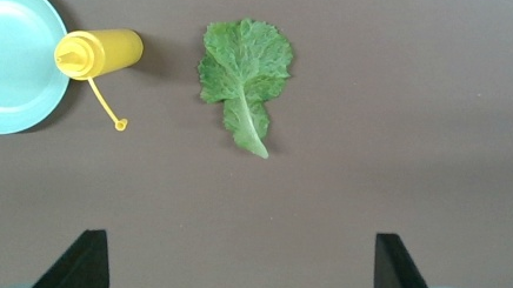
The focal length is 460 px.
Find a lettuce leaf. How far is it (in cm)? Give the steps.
Location: (242, 69)
Endpoints: (227, 128), (256, 21)
Size in the image = √((256 - 227)² + (128 - 21)²) = 111 px
Physical size ≈ 13.9 cm
Depth = focal length · physical size / size in the image = 460 · 13.9 / 111 = 57.6 cm
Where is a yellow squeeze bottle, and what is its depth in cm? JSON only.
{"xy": [86, 55], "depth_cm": 42.4}
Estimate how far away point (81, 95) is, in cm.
58.3
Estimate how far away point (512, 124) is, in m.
0.587
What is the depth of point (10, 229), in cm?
61.0
